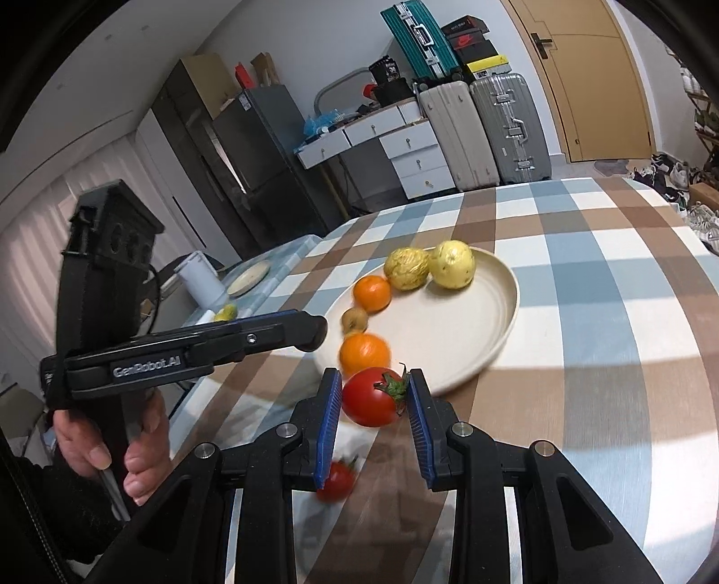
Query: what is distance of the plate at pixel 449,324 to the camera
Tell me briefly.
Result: 246 mm, roughly.
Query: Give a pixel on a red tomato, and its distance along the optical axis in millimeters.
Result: 372,397, 113 mm
